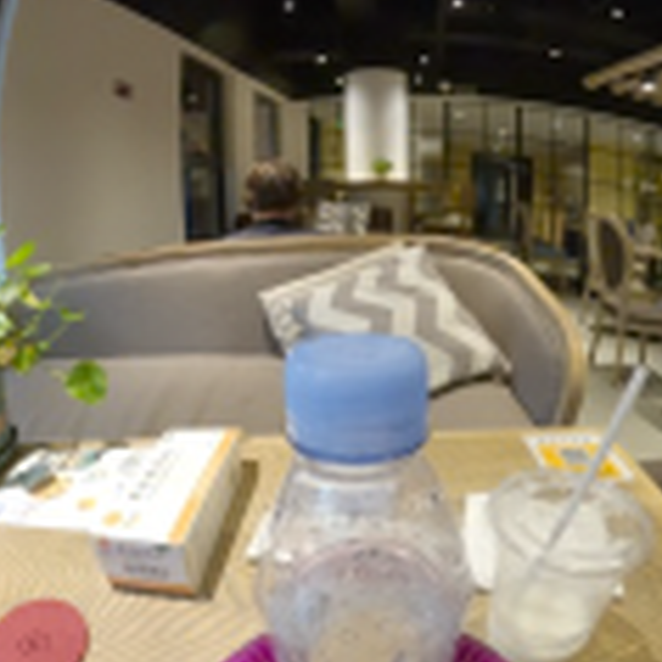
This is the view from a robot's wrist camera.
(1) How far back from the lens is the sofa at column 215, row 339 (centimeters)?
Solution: 144.7 centimeters
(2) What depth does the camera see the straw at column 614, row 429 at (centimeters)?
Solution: 19.1 centimeters
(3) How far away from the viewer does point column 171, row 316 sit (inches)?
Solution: 57.2 inches
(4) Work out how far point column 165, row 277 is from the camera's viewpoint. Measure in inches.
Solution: 57.0 inches
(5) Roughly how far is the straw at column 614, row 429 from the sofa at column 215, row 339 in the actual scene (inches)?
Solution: 52.8 inches
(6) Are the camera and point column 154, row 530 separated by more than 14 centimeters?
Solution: yes
